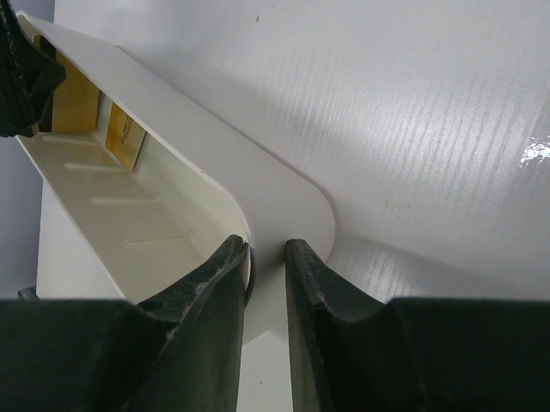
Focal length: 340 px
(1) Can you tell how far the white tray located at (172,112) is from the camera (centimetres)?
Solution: 19.2 cm.
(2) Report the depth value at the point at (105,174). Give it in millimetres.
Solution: 285 mm.
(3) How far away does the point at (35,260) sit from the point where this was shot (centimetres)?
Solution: 57.1 cm.
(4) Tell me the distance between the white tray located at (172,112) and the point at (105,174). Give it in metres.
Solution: 0.131 m.
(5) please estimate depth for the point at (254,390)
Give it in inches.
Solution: 9.2 in.
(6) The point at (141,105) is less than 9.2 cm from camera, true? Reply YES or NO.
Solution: NO.
